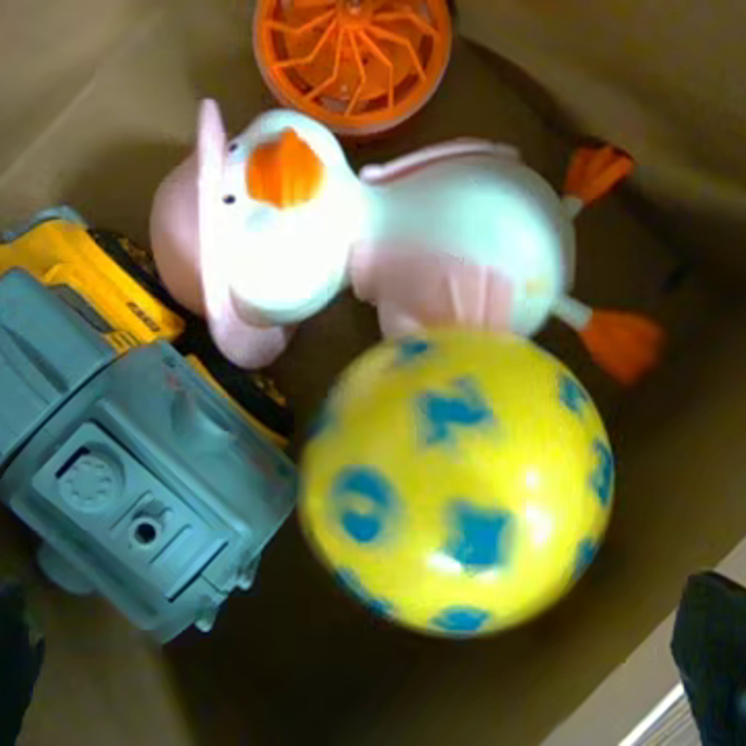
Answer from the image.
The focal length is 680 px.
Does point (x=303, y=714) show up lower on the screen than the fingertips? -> Yes.
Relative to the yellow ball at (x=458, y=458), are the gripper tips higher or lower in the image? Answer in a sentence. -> In the image, the gripper tips appear lower than the yellow ball at (x=458, y=458).
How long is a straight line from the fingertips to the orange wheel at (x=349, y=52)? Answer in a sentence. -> The Euclidean distance from the gripper fingertips to the orange wheel at (x=349, y=52) is 5.4 inches.
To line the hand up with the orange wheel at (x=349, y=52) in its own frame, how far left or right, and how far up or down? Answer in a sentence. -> To line the gripper up with the orange wheel at (x=349, y=52) in its own frame, it should move 0.1 inches left and 2.8 inches up.
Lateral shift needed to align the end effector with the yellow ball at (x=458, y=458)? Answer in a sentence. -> Lining my fingers up with the yellow ball at (x=458, y=458) takes a sideways move of 0.7 inches right.
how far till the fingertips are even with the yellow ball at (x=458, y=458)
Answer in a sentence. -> The remaining forward travel before the fingers are even with the yellow ball at (x=458, y=458) is 1.3 inches.
